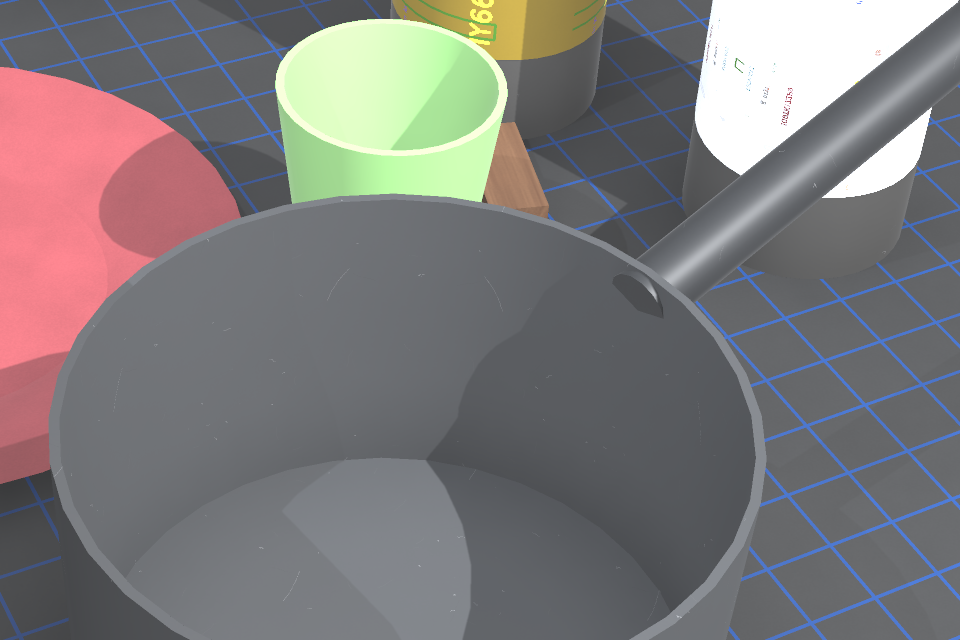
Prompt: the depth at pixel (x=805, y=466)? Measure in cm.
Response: 79.6 centimeters

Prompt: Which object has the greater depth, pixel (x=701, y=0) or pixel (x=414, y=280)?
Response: pixel (x=701, y=0)

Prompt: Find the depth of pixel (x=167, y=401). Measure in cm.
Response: 71.3 centimeters

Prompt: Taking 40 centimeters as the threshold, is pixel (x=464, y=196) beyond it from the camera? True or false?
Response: true

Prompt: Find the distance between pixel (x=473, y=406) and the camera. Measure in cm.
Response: 76.0 centimeters

